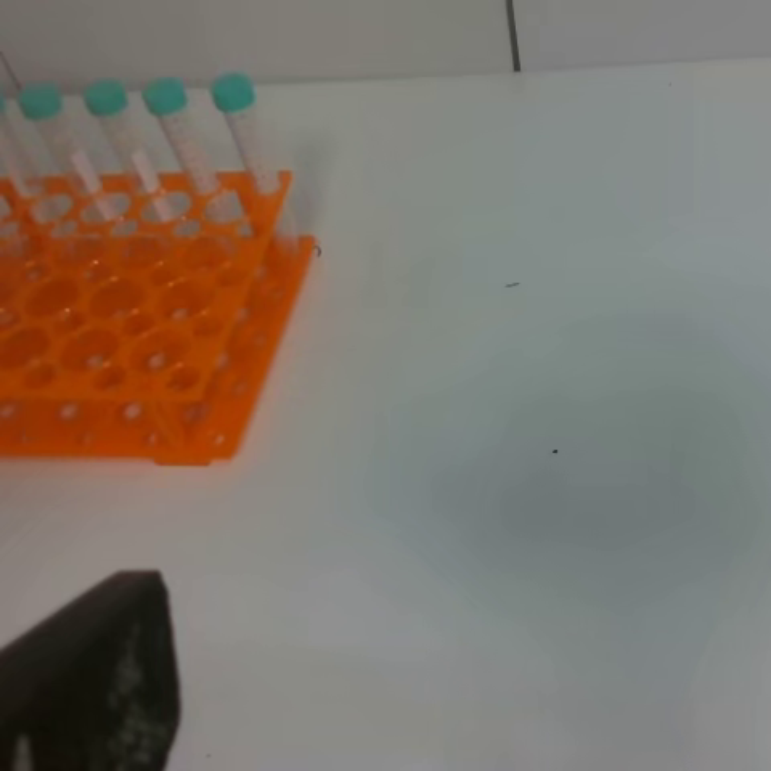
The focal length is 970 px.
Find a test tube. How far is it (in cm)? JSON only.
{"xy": [105, 97], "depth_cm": 49.6}
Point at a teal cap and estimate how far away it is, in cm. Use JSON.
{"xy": [233, 89], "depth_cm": 49.7}
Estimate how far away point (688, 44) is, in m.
0.679
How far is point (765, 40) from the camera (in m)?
0.672
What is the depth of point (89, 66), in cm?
73.6
